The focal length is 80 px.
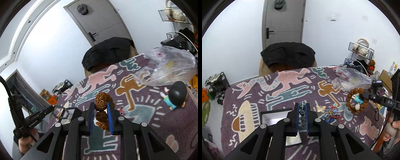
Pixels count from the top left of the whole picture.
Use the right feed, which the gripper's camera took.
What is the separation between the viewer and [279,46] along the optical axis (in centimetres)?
55.8

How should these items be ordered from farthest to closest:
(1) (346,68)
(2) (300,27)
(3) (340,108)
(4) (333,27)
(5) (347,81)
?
(2) (300,27) → (4) (333,27) → (1) (346,68) → (5) (347,81) → (3) (340,108)

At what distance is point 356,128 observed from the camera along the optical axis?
0.679ft

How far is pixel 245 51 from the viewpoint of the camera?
3.507ft

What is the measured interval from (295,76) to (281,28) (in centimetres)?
135.8

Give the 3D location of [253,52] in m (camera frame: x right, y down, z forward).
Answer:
(-0.960, -0.655, 1.181)

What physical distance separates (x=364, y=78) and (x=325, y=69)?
29.4 cm

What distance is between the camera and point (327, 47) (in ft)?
3.33

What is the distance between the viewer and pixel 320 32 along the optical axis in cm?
100.9

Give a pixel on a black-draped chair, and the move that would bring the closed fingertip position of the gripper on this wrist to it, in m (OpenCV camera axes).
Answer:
(288, 55), offset (-0.110, -0.289, 0.466)

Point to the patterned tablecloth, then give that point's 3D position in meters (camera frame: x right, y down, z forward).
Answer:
(288, 91), at (-0.063, 0.027, 0.362)

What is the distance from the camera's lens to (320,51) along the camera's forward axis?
118.8 cm

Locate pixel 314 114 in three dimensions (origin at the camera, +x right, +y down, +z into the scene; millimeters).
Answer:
(16, 36, 89)

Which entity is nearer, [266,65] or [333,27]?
[266,65]

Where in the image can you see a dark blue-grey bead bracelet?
[302, 112]

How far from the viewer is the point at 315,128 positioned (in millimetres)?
68

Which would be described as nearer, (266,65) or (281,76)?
(281,76)

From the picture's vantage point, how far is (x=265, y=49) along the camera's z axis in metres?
0.54

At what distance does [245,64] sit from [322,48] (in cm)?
151.2

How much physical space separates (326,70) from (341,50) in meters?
0.57
